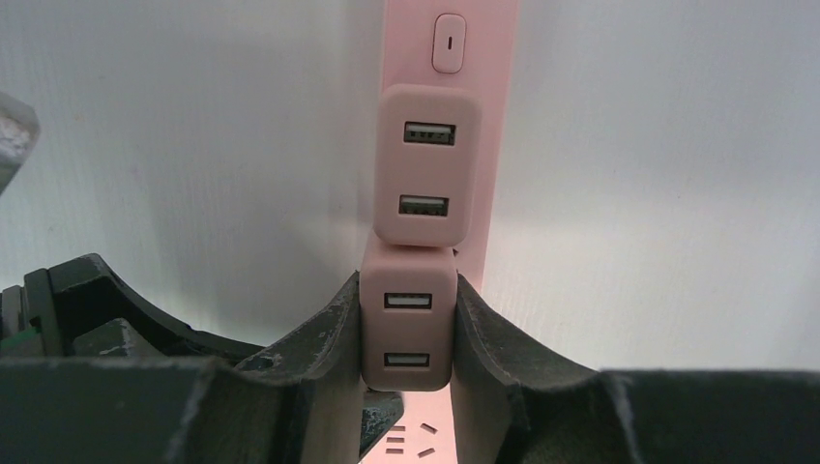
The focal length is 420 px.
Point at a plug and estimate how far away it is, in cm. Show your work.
Location: (428, 115)
Endpoints: (421, 246), (432, 86)
Size in pixels = sqrt((432 - 421)^2 + (246 - 86)^2) = 160 px
Actual size ≈ 4.0 cm
Distance = focal length * actual size / size in pixels = 420 * 4.0 / 160 = 10.5 cm
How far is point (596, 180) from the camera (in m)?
0.182
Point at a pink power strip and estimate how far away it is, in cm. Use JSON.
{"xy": [451, 52], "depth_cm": 13.6}
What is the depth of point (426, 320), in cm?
11.3
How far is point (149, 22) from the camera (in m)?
0.153
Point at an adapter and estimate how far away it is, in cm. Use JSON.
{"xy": [408, 277], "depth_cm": 10.9}
